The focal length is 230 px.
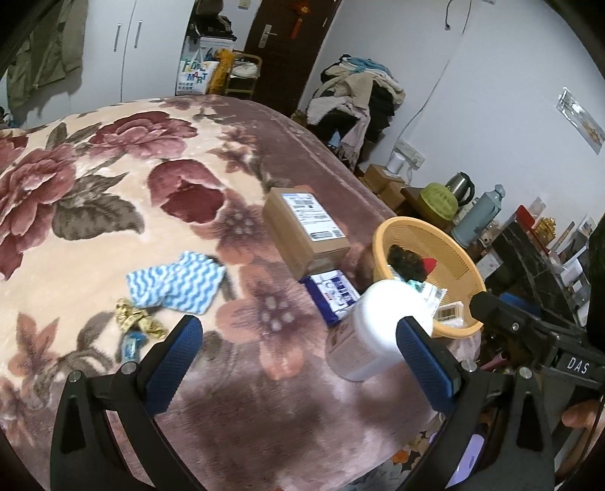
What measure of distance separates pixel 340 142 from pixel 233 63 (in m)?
1.00

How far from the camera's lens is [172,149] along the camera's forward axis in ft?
1.74

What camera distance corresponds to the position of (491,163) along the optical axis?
101.6cm

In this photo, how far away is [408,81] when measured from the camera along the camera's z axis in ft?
4.14

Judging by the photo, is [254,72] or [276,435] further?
[254,72]

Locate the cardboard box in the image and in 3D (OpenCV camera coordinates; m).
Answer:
(304,230), at (0.005, -0.035, 0.382)

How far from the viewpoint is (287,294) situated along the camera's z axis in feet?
1.21

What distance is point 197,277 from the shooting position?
0.31 m

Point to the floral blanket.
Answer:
(95, 181)

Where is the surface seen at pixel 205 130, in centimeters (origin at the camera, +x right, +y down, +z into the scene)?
(-31.3, -39.7, 63.5)

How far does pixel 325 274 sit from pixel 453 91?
1618mm

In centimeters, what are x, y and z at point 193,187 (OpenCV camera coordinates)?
(-23.3, -14.1, 45.2)

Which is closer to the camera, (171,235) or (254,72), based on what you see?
(171,235)

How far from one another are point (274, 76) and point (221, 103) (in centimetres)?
147.1

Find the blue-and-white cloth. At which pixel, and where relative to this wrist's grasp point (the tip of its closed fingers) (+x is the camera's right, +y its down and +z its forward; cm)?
[176, 285], offset (-16.9, 1.0, 15.0)

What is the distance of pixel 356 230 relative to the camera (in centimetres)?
52.7

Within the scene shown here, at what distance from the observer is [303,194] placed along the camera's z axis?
46.2 cm

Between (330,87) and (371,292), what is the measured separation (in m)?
1.69

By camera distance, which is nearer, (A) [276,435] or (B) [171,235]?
(A) [276,435]

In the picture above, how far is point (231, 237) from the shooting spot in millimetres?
409
